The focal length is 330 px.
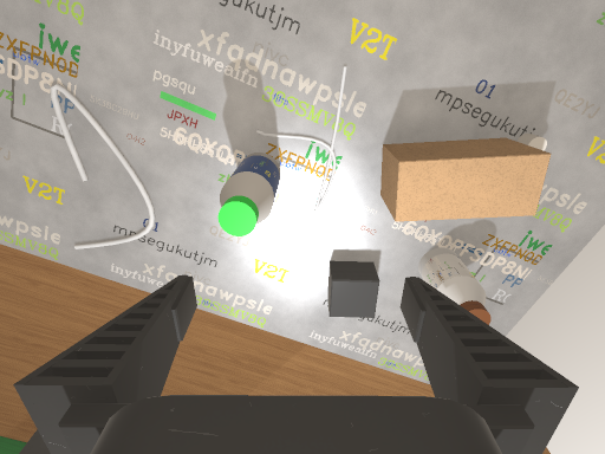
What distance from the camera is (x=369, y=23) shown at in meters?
0.31

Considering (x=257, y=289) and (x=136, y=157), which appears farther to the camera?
(x=257, y=289)

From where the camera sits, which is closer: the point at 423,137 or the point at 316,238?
the point at 423,137

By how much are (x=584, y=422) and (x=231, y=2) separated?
699mm

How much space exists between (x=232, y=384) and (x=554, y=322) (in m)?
1.23

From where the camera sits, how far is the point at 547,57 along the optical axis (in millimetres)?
323

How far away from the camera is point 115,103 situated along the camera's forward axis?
1.147 feet

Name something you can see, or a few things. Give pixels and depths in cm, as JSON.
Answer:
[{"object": "bottle", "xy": [248, 194], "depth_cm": 27.2}, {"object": "block", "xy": [352, 289], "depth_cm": 38.9}, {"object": "cap", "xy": [533, 141], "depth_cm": 33.6}, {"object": "box", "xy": [462, 179], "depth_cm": 29.8}]

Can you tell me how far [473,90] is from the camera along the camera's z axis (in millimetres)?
337

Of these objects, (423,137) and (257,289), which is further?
(257,289)

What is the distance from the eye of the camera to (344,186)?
1.254ft

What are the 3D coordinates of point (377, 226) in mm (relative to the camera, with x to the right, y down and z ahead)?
(91, -1, 403)

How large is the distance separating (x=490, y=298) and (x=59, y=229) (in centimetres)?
56.1

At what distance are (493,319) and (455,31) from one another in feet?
1.19

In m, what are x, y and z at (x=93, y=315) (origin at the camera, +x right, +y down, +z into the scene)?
(-0.799, 0.337, 1.279)

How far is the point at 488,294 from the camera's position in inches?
17.39

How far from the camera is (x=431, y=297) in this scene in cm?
11.8

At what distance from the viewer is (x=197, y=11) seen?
31.3 cm
